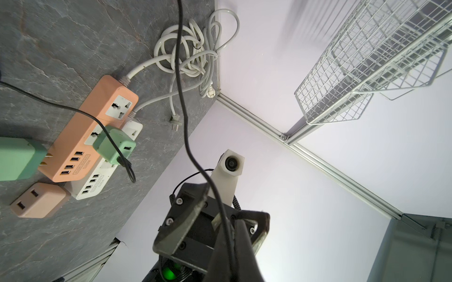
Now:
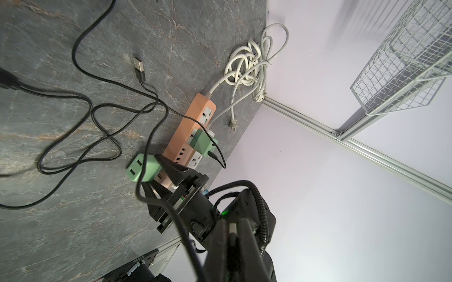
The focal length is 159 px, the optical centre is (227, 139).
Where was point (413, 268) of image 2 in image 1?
[336, 260]
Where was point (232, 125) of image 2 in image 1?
[174, 122]
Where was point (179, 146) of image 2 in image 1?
[70, 148]
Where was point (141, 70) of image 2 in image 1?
out of view
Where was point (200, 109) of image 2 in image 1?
[106, 98]
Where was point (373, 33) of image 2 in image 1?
[319, 39]
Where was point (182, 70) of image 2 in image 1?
[61, 33]
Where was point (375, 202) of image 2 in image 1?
[312, 203]
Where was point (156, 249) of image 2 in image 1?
[61, 279]
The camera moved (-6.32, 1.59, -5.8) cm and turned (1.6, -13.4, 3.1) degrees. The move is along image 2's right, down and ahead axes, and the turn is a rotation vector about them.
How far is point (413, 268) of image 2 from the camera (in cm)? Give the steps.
Same point in image 1: (336, 260)
Lens distortion: small, but non-square pixels can throw off triangulation
Depth by eye ≈ 59.6 cm
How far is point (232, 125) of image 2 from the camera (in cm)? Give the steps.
Same point in image 1: (174, 122)
Lens distortion: small
Without the rotation = (174, 122) rotated by (-1.6, 13.4, -3.1) degrees = (212, 129)
Shift in x = 212 − 232 = -20 px
Pixels from centre = 212 − 227 = -15 px
Depth = (focal length × move right − pixels from centre × move ahead) ÷ shift = (159 × (-6.32) − (-15) × (-5.8)) ÷ (-20) = (-1004.88 − 87) ÷ (-20) = -1091.88 ÷ (-20) = 54.6 cm
